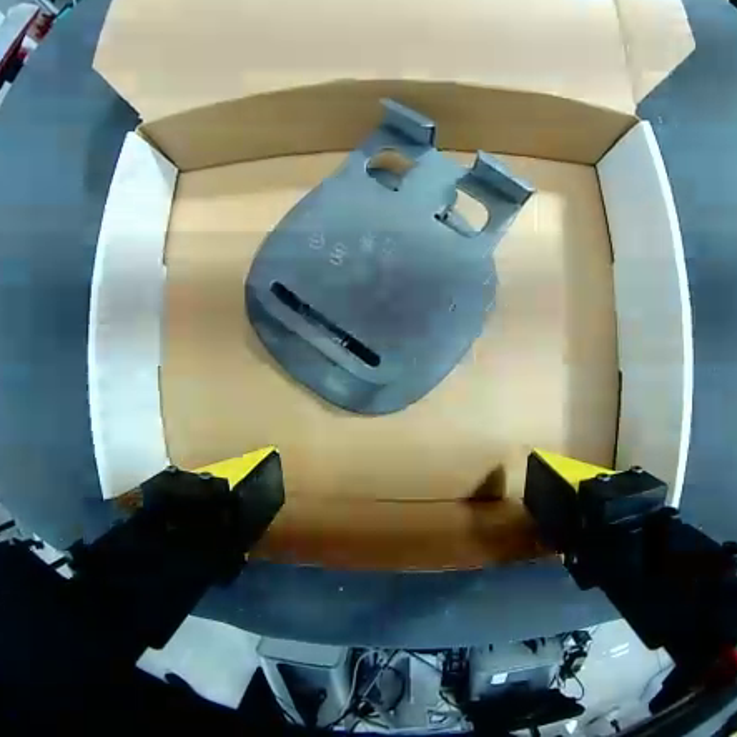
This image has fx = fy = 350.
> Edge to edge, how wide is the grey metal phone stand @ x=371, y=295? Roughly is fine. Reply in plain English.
About 7 centimetres across.
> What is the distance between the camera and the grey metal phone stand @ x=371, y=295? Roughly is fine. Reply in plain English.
The grey metal phone stand @ x=371, y=295 sits about 10 centimetres away.
